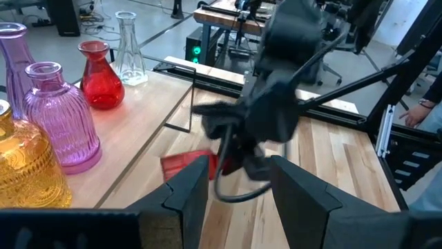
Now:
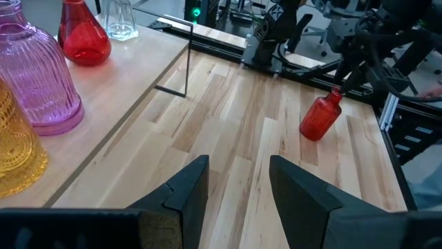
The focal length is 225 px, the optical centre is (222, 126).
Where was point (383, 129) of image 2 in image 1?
[380, 156]
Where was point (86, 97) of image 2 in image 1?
[103, 138]
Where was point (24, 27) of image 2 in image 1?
[62, 85]
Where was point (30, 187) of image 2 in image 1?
hidden
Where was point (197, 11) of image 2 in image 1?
[198, 49]
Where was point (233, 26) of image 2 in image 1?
[231, 61]
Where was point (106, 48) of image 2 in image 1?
[120, 93]
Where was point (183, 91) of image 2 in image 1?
[187, 127]
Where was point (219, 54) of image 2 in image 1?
[219, 91]
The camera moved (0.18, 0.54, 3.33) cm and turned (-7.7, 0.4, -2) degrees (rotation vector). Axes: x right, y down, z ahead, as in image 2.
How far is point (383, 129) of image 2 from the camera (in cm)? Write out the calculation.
Match in image 1: (380, 156)
Lens distortion: small
Corrected for the turn = (380, 156) rotated by (7.7, -0.4, 2) degrees = (375, 131)
Parallax in x = 375 − 383 = -8 px, too small to triangulate
Estimated depth ≈ 61.0 cm
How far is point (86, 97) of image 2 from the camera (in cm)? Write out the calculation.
Match in image 1: (103, 138)
Lens distortion: small
Corrected for the turn = (103, 138) rotated by (7.7, -0.4, 2) degrees = (101, 103)
Parallax in x = 101 − 86 = 15 px
Pixels from centre = 101 − 222 = -121 px
Depth = (focal length × move right − pixels from centre × move ahead) / parallax = (225 × 0.18 − (-121) × 3.33) / 15 = (40.5 − (-402.93)) / 15 = 443.43 / 15 = 29.6 cm
